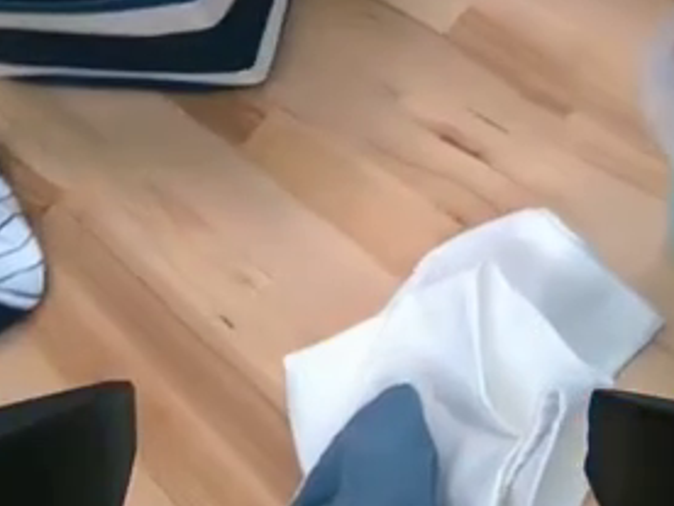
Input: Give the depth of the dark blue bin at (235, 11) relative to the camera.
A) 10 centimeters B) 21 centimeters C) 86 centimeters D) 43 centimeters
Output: D) 43 centimeters
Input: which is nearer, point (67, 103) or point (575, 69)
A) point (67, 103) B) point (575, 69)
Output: B) point (575, 69)
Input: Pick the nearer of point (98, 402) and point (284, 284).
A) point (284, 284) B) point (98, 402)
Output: B) point (98, 402)
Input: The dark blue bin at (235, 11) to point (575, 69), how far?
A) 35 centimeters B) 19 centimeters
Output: B) 19 centimeters
